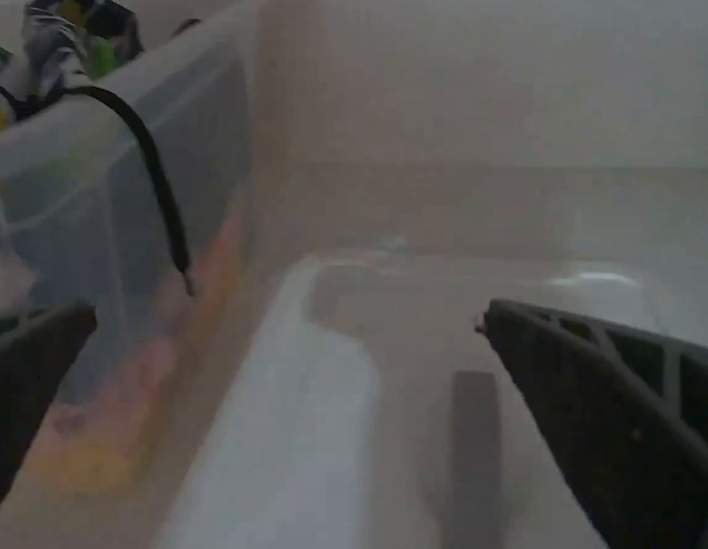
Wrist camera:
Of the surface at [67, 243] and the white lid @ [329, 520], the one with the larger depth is the white lid @ [329, 520].
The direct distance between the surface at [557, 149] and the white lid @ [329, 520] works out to 0.489m.
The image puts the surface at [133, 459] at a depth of 0.346m.
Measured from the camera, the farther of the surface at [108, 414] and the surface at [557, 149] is the surface at [557, 149].
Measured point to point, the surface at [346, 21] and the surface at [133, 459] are 0.470m apart.
